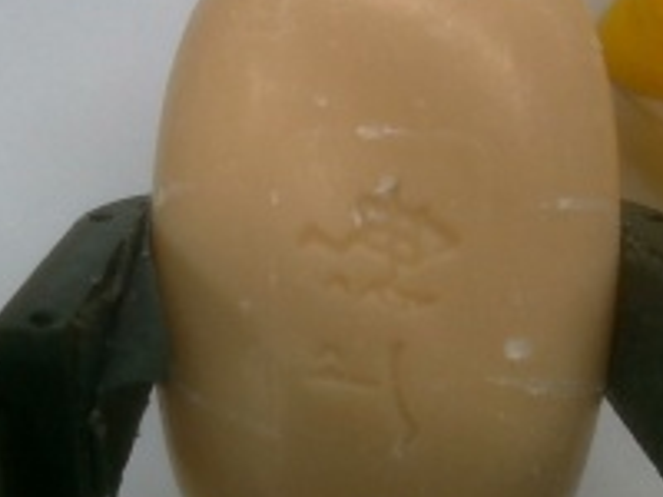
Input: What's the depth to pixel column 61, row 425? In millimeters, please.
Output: about 66 mm
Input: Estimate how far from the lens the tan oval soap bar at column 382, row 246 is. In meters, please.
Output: about 0.075 m
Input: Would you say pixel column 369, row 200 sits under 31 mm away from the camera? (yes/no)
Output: no
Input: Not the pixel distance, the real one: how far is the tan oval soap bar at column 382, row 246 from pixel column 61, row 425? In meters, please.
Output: about 0.035 m
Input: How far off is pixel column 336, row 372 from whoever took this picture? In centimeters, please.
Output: about 7.7 cm
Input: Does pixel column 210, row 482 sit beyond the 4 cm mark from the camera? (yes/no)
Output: yes
